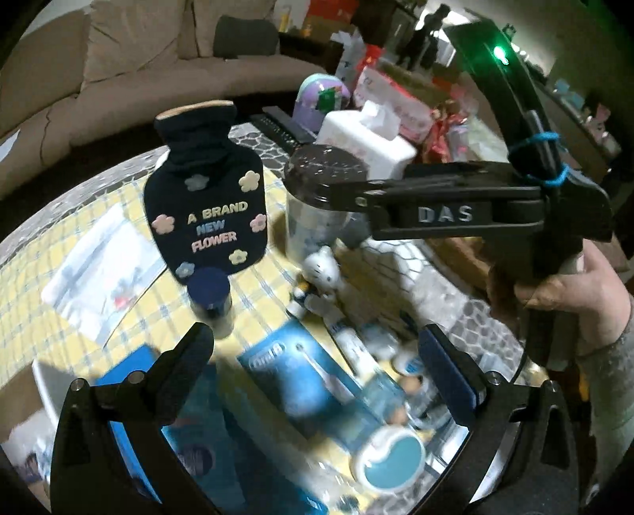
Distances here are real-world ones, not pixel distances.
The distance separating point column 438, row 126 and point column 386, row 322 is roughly 32.7 cm.
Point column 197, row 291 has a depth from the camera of 16.0 cm.
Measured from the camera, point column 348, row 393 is 22.0 cm away.
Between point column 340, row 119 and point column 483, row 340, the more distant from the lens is point column 340, row 119.
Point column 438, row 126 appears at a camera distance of 33.1 cm.
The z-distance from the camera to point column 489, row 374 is 6.4 cm.
